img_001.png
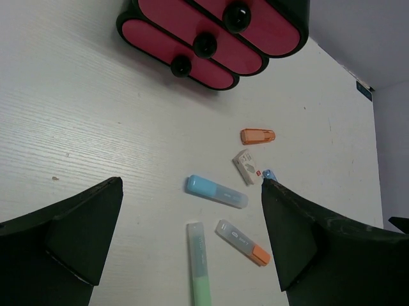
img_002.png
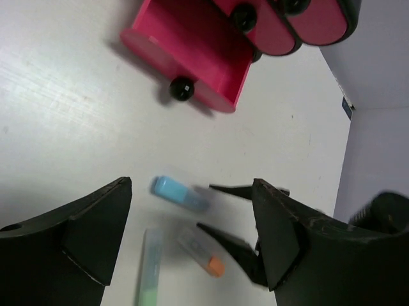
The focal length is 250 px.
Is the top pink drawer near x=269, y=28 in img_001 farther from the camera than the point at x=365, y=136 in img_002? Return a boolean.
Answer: false
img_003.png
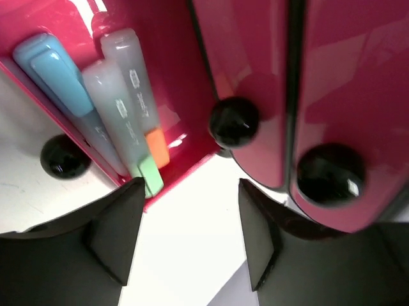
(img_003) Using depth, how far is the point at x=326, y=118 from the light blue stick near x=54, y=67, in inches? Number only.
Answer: 5.6
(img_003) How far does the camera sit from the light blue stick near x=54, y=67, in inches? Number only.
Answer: 5.3
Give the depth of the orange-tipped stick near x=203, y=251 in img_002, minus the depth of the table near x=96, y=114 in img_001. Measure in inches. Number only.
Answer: 2.2
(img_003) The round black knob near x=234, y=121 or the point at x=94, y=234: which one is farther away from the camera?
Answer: round black knob near x=234, y=121
